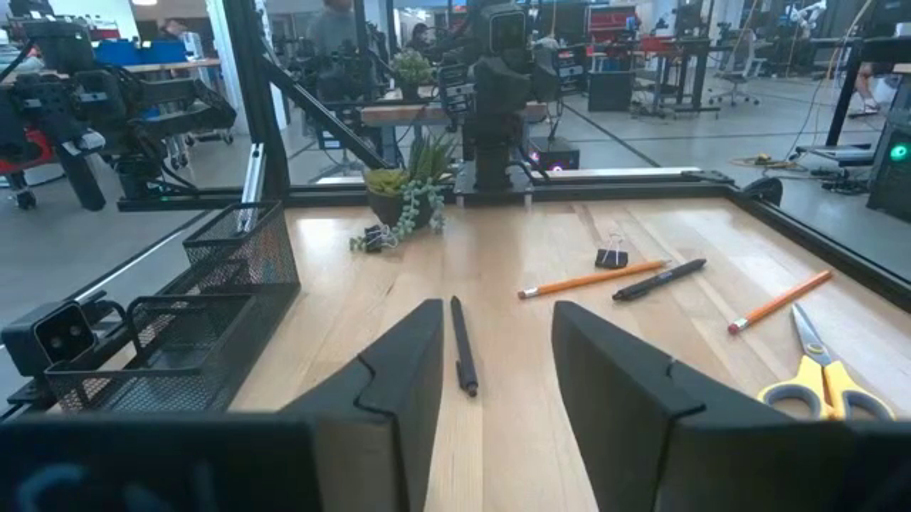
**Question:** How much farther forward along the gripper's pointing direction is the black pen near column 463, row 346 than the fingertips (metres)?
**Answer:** 0.240 m

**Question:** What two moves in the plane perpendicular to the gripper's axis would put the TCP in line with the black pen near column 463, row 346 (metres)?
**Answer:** 0.005 m left and 0.150 m down

